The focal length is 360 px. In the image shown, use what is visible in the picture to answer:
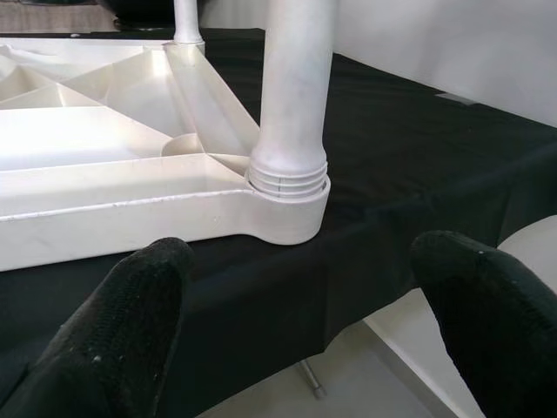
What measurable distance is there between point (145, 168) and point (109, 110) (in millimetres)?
103

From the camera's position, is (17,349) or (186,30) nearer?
(17,349)

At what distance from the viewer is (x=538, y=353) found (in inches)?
2.38

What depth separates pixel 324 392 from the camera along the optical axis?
0.829 m

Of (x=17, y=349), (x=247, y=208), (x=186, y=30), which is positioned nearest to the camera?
(x=17, y=349)

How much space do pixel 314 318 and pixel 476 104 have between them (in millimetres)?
507

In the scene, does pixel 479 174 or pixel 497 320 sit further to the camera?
pixel 479 174

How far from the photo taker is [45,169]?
221mm

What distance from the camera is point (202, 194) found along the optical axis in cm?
23.1

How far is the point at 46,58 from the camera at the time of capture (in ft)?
1.578

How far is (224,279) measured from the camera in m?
0.224

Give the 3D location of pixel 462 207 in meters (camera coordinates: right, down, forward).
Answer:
(0.182, -0.001, 0.353)

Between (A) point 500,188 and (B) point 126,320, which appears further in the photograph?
(A) point 500,188

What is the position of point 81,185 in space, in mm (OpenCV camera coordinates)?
(-130, -15, 232)

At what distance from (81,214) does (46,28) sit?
3.435ft

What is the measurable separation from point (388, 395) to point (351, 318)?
2.127 feet

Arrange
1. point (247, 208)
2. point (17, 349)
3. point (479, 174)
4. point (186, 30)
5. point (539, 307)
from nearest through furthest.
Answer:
point (539, 307)
point (17, 349)
point (247, 208)
point (479, 174)
point (186, 30)

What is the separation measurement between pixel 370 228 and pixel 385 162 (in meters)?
0.122

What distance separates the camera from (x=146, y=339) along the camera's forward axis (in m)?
0.070

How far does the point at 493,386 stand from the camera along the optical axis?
0.233 feet

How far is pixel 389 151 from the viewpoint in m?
0.404

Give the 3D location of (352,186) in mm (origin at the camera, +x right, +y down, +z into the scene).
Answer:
(66, -20, 328)

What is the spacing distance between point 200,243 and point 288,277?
0.066 metres
